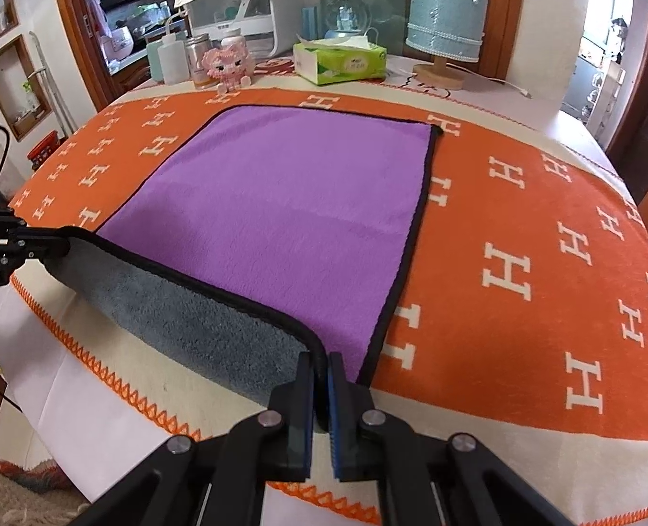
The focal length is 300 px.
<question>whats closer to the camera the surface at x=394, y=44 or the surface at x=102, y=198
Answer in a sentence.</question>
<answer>Comparing the surface at x=394, y=44 and the surface at x=102, y=198, the smaller distance from the camera belongs to the surface at x=102, y=198.</answer>
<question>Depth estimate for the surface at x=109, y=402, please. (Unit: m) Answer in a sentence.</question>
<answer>From the lens, the surface at x=109, y=402 is about 0.15m away.</answer>
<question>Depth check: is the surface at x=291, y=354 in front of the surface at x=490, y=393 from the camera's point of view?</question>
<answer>yes</answer>
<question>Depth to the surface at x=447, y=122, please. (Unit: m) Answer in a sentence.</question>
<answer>The surface at x=447, y=122 lies at roughly 0.34m from the camera.</answer>
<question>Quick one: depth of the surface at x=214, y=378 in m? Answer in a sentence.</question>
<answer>The depth at the surface at x=214, y=378 is 0.14m.</answer>
